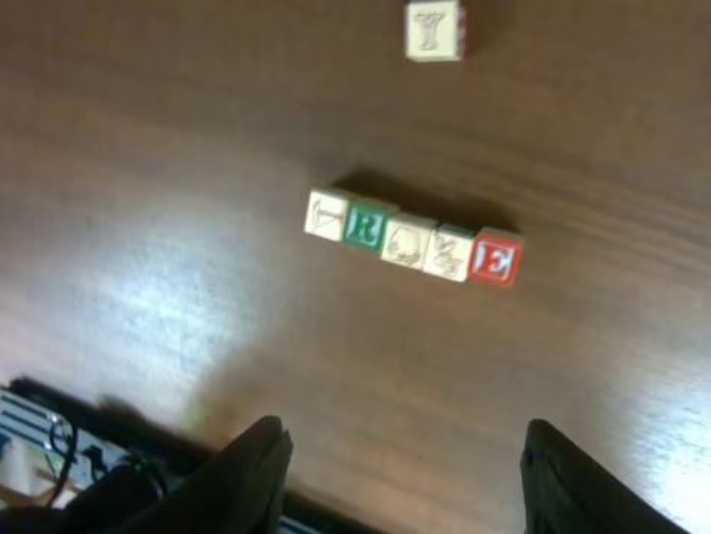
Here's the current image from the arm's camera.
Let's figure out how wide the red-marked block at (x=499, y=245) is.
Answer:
Approximately 3.0 centimeters.
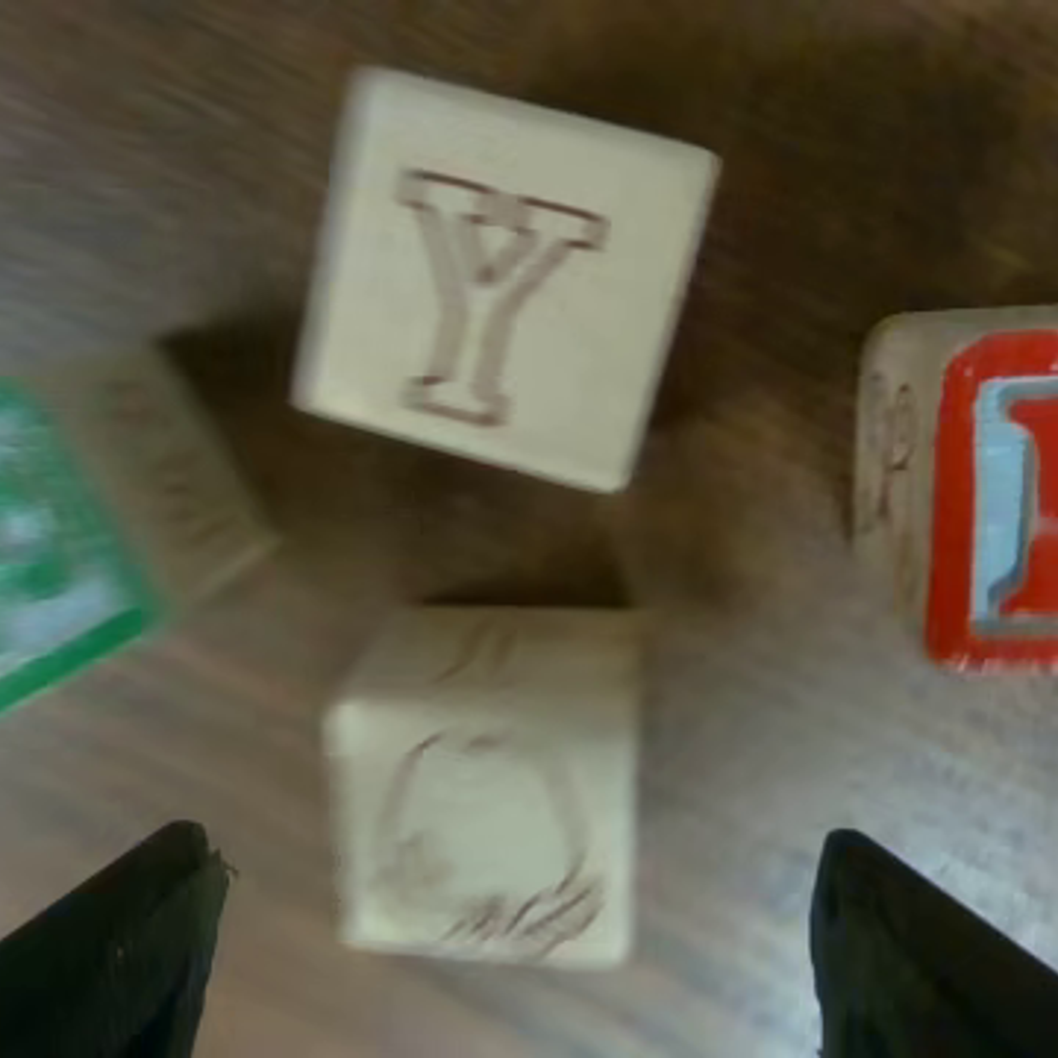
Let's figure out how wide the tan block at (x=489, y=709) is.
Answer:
Approximately 3.0 centimeters.
